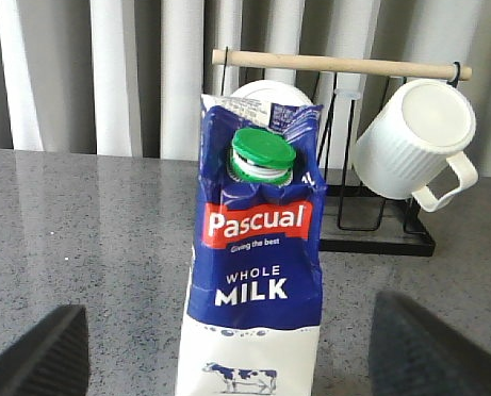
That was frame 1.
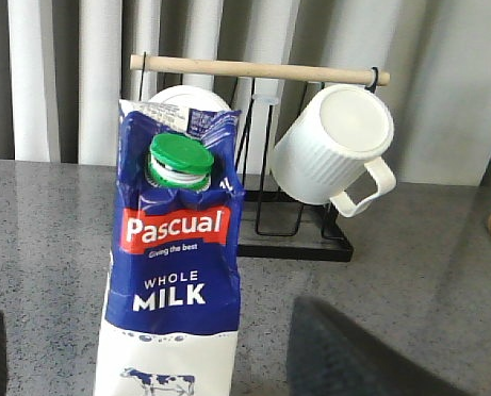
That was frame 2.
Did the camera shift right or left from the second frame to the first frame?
Left.
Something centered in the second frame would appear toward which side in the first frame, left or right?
Right.
